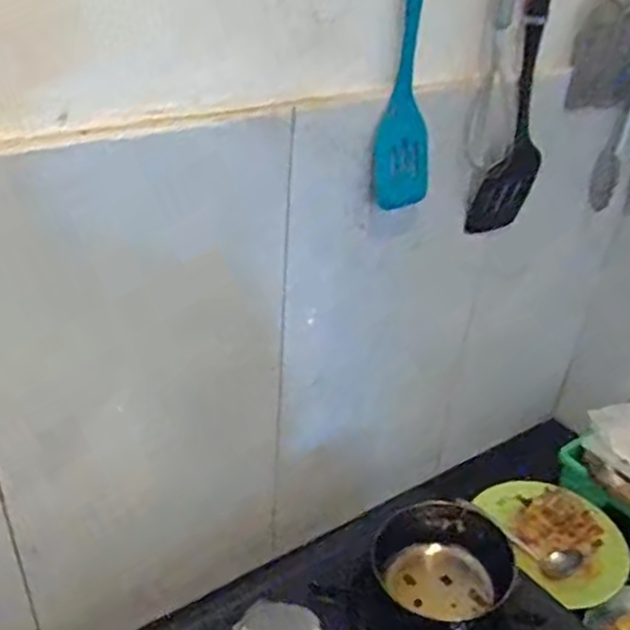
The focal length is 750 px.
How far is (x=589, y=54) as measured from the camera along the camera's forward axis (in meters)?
0.854

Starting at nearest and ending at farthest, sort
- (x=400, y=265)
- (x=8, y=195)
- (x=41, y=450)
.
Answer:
(x=8, y=195) → (x=41, y=450) → (x=400, y=265)

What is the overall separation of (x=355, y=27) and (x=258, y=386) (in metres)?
0.365

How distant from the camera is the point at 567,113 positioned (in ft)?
2.934

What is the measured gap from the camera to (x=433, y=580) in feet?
2.553

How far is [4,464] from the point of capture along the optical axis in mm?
649

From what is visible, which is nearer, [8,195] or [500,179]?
[8,195]

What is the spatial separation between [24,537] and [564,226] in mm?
766

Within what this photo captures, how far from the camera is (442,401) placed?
1085 millimetres

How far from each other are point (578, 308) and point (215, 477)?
63.9 cm

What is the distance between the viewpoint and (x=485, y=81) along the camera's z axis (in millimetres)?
783

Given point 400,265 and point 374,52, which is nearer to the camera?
point 374,52

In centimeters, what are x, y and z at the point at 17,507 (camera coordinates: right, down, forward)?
(-27.1, 17.7, 67.6)

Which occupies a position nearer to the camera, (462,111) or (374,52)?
(374,52)

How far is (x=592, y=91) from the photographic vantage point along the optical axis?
875mm

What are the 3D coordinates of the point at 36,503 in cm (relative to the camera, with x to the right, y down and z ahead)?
(-25.9, 17.7, 69.0)

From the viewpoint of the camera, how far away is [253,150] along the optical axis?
0.676 meters

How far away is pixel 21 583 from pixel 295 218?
44.5cm

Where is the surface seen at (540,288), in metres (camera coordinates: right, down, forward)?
(0.331, -0.037, 1.095)

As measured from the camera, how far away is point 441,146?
2.675 feet

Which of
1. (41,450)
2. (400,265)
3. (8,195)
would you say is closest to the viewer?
(8,195)

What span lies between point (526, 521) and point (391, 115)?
2.051 ft

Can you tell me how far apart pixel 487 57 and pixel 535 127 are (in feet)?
0.594
